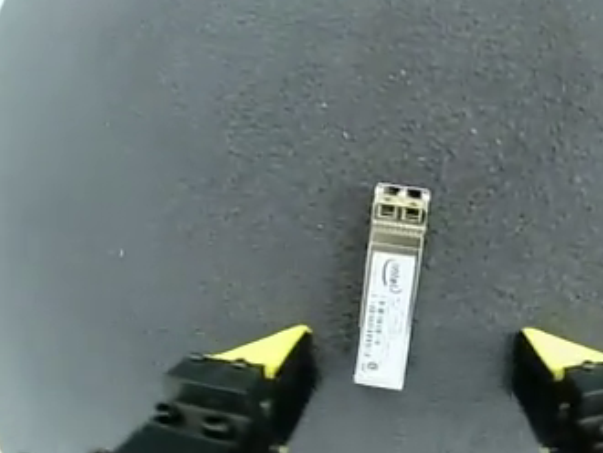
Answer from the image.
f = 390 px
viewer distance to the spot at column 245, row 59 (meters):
0.11
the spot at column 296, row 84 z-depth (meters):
0.11
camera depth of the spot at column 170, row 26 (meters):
0.12
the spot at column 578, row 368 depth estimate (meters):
0.06
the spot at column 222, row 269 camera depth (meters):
0.12
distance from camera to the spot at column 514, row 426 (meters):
0.10
